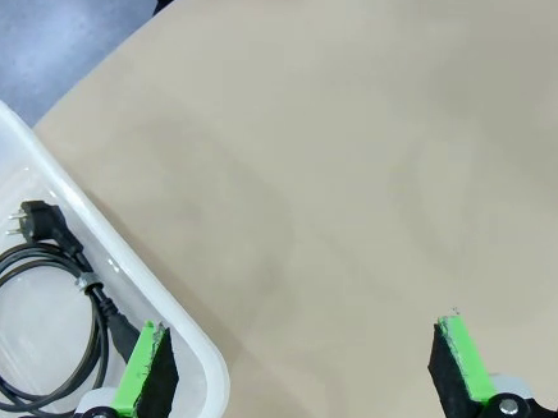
The scene depth at the spot at x=490, y=106 is 42.6 cm.
The distance from the camera to the spot at x=146, y=136 comes out to 44.0 cm.
Measured from the camera, the spot at x=553, y=85 is 43.1 cm away.
The spot at x=362, y=408 appears at a camera distance of 34.6 cm.
The scene depth at the spot at x=373, y=261 is 38.5 cm.
